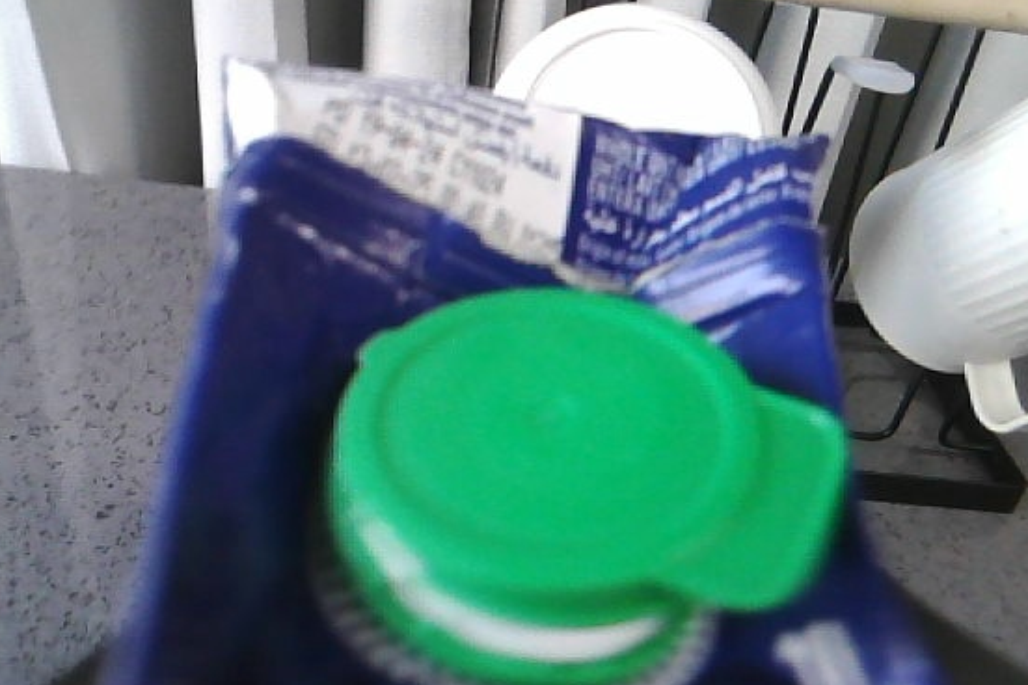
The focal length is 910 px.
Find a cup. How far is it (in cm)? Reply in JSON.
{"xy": [993, 248], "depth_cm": 28.2}
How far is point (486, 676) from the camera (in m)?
0.067
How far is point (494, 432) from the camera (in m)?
0.070
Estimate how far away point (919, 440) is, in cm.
39.1
